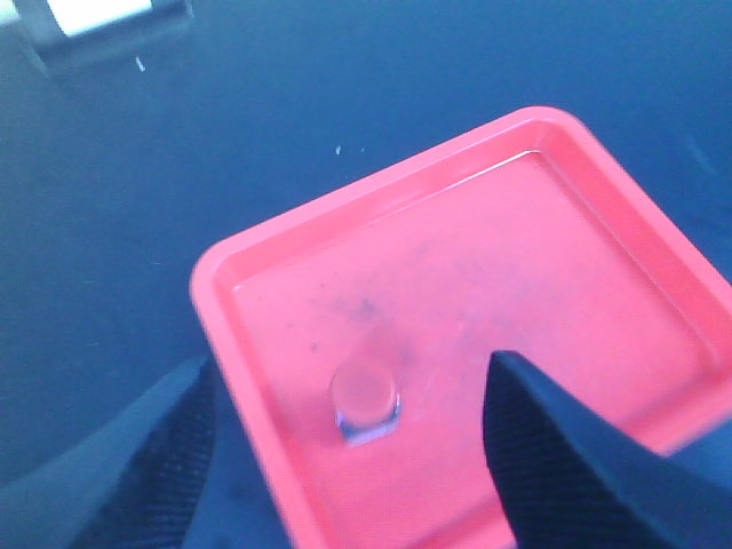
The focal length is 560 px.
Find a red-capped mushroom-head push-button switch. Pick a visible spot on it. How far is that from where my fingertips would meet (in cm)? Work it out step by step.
Where the fingertips would meet: pixel (355, 390), depth ≈ 12.0 cm
Red-capped mushroom-head push-button switch: pixel (364, 400), depth ≈ 32.0 cm
Forward = object depth − fingertip depth = 32.0 − 12.0 = 20.0 cm
Right of the fingertips ≈ 0.6 cm
Down from the fingertips ≈ 5.5 cm
Total distance = √(forward² + right² + down²) = √(20.0² + 0.6² + 5.5²) = 20.8 cm
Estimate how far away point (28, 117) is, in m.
0.540
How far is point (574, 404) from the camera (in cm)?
9.6
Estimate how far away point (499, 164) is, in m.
0.488
